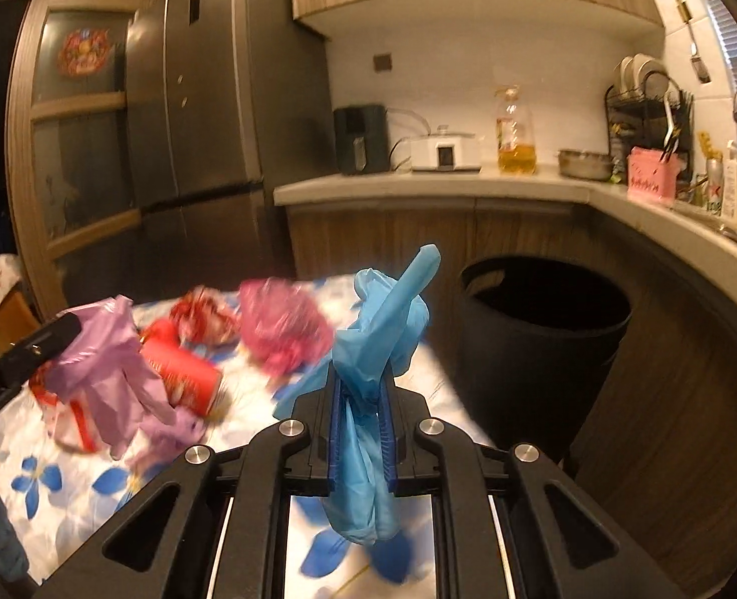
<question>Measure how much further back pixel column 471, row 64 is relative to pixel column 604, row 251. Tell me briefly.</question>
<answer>Pixel column 471, row 64 is farther by 40.3 centimeters.</answer>
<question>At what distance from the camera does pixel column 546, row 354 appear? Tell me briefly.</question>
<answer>Roughly 24.4 centimeters.</answer>
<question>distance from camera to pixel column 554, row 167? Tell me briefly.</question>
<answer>I'd say 109.2 centimeters.</answer>
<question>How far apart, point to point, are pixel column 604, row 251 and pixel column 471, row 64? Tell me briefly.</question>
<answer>About 100.9 centimeters, straight-line.</answer>
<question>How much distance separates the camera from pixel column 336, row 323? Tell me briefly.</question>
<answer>About 45.4 centimeters from the camera.</answer>
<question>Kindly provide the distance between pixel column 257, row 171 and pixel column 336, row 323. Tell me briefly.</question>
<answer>It's about 68.6 centimeters.</answer>
